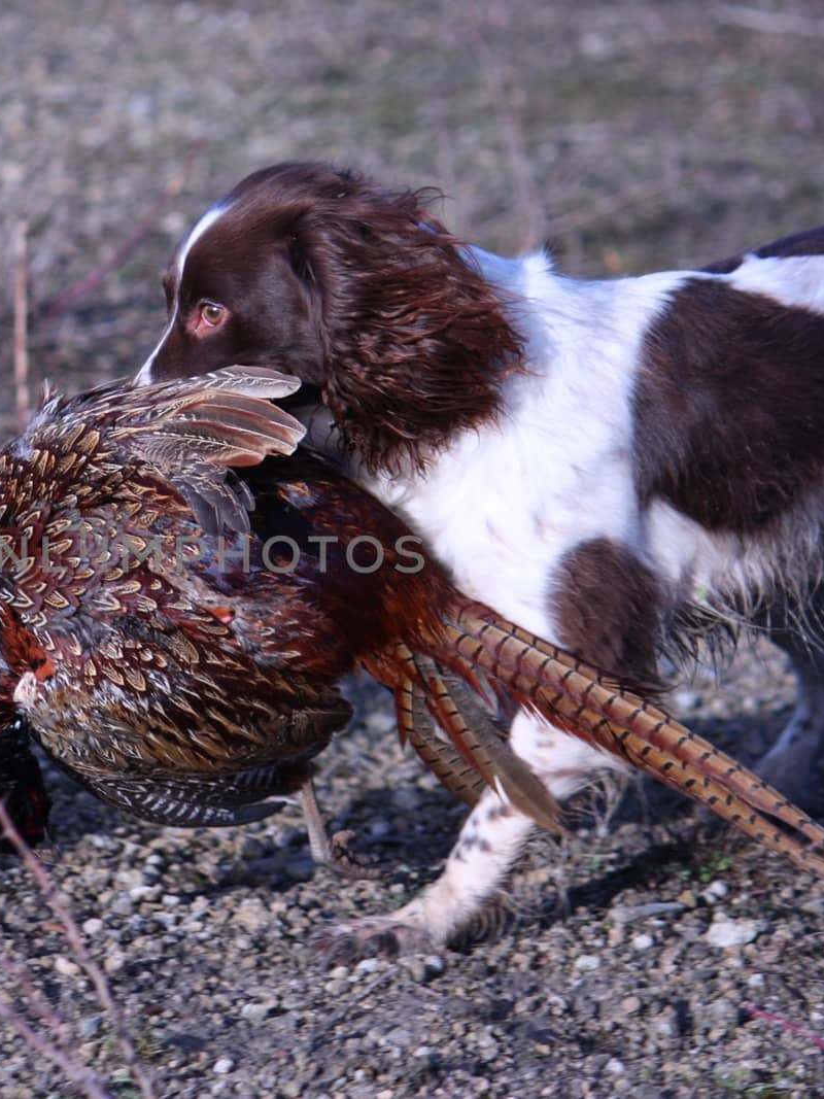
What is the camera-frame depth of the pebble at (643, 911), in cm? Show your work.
Edge pixels: (610, 916), (686, 908)
Actual size across the line of sight: about 15.6 cm
Apparent size = sqrt((686 - 610)^2 + (916 - 908)^2) = 76 px
Focal length: about 1550 px
Depth = focal length * actual size / apparent size = 1550 * 15.6 / 76 = 318.2 cm
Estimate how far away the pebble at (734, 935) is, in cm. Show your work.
Edge pixels: (705, 932), (762, 932)
Actual size across the line of sight: about 11.1 cm
Apparent size = 762 - 705 = 57 px
Depth = focal length * actual size / apparent size = 1550 * 11.1 / 57 = 301.8 cm
